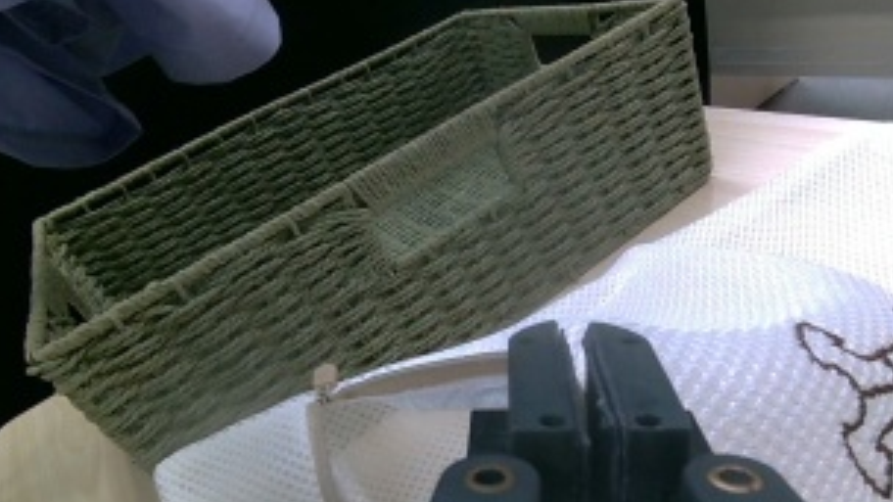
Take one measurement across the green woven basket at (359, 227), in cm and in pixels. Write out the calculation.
Real size ≈ 37.3 cm
Edges: (42, 376), (694, 70)
Size in the image = sqrt((694 - 42)^2 + (376 - 70)^2) = 720 px
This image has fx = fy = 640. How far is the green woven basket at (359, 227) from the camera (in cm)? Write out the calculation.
Distance = focal length * real size / size in the image = 640 * 37.3 / 720 = 33.2 cm
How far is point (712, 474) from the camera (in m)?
0.072
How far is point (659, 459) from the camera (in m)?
0.077
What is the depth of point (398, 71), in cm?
54.5
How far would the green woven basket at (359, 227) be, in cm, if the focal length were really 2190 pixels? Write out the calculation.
Distance = focal length * real size / size in the image = 2190 * 37.3 / 720 = 113.5 cm
